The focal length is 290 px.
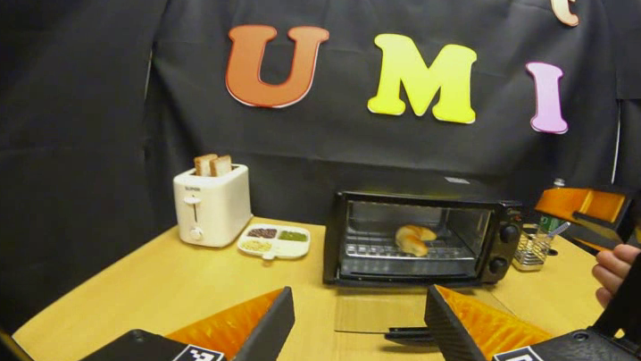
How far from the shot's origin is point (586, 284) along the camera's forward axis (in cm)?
34.3

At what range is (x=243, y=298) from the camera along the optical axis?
15.47 inches

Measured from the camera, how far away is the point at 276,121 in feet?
2.546

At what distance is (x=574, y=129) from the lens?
0.652 m

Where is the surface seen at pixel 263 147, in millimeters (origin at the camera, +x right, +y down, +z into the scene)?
(-162, -102, 789)

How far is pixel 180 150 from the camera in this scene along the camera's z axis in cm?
79.2

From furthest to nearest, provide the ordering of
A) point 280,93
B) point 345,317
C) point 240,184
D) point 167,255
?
point 280,93
point 240,184
point 167,255
point 345,317

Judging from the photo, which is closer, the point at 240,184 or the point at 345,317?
the point at 345,317

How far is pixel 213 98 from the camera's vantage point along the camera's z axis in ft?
2.498

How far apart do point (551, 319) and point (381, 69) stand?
30.75 inches

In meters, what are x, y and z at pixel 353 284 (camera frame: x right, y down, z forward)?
(0.047, 0.191, 0.431)

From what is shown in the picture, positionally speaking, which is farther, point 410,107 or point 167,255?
point 410,107

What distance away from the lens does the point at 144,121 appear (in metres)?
0.716

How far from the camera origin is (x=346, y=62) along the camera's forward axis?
73.9 cm

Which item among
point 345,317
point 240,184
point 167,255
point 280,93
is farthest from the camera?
point 280,93

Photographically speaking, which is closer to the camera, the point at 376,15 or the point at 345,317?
the point at 345,317

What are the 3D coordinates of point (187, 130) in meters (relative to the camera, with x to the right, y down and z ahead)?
(-0.396, -0.157, 0.766)

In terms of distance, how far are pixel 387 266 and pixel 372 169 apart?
0.385 metres

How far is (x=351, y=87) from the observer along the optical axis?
74.6 cm

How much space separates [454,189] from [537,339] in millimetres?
448

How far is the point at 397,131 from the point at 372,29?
0.357 metres

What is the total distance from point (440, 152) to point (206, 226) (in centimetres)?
62.7

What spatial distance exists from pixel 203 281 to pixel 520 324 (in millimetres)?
454
